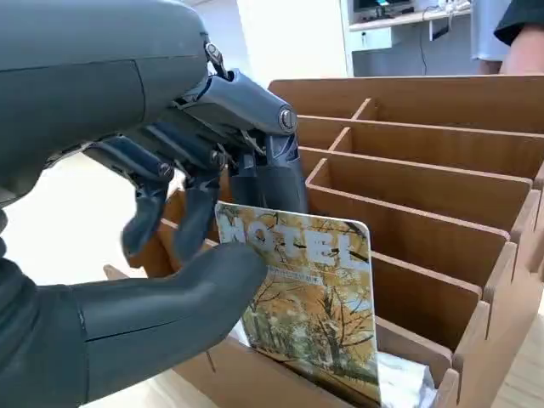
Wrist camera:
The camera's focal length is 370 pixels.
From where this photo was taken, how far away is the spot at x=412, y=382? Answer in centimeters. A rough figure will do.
About 12cm.
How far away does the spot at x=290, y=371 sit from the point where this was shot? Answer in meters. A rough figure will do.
About 0.14m.
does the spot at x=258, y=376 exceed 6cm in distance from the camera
Yep.
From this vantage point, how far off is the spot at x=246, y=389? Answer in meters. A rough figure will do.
About 0.16m.
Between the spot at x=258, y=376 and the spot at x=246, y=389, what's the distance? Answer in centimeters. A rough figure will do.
About 2cm.
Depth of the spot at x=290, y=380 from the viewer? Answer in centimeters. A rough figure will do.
About 13cm.
